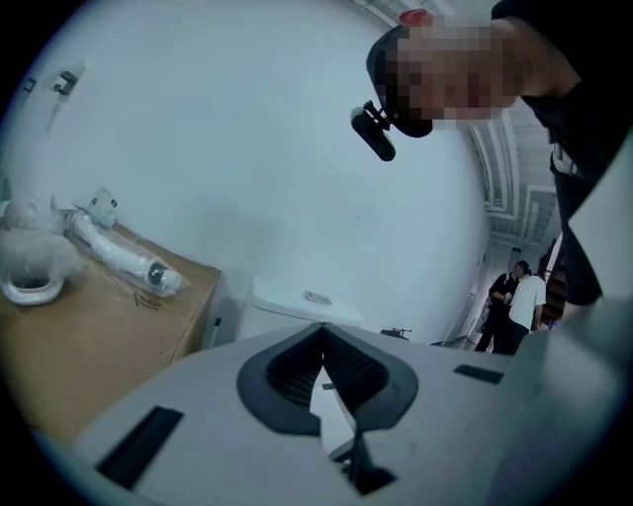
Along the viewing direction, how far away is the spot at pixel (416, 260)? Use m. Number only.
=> 0.857
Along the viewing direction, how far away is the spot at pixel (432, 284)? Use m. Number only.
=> 1.044
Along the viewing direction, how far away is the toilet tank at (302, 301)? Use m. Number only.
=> 0.377
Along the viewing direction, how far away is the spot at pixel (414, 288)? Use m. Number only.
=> 0.922
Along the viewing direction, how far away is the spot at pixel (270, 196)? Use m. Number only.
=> 0.460
